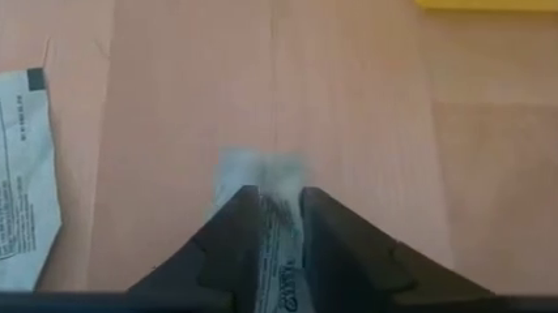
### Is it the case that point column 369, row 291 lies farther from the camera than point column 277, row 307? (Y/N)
N.

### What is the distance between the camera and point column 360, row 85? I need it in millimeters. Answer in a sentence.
The camera is 124 millimetres from point column 360, row 85.

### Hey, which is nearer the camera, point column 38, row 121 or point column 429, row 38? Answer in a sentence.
Point column 38, row 121 is nearer the lens.

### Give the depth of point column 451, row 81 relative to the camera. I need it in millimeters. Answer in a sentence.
Its depth is about 130 millimetres.

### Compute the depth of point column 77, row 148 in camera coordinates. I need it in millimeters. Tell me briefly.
106 millimetres from the camera.

